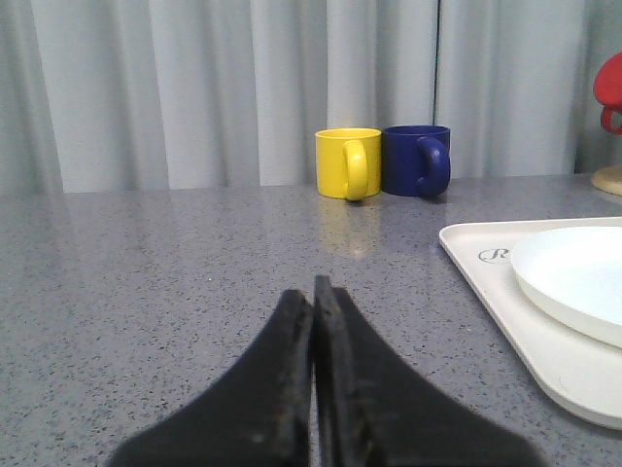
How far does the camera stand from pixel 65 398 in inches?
10.48

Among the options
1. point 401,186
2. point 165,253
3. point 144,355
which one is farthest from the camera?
point 401,186

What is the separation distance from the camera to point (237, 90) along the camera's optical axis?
69.4 cm

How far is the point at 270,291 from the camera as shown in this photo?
0.378m

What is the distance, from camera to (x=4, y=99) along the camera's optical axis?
0.681 m

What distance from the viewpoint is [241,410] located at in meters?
0.067

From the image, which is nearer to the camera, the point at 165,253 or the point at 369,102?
the point at 165,253

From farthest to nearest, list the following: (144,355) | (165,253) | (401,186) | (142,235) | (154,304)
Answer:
(401,186)
(142,235)
(165,253)
(154,304)
(144,355)

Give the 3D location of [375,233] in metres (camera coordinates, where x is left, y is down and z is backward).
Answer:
(-0.067, 0.022, -0.498)

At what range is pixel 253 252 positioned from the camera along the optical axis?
46.1 cm

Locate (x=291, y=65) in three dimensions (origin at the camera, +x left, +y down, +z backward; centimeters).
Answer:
(2.9, -20.4, -66.7)

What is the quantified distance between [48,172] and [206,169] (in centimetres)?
24.0

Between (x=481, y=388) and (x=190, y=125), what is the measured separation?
555 mm

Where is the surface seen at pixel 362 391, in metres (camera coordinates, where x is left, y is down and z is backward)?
(-0.008, 0.027, -0.071)

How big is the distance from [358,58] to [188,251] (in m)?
0.363

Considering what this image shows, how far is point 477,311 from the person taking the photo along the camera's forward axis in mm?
336

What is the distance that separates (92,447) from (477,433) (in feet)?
0.748

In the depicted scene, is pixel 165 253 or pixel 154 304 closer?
pixel 154 304

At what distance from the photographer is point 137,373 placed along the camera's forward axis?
0.285m

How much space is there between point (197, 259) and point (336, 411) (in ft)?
1.260

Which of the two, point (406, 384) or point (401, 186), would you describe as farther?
point (401, 186)

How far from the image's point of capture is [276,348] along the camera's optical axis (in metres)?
0.089

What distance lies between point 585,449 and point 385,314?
14.4 centimetres
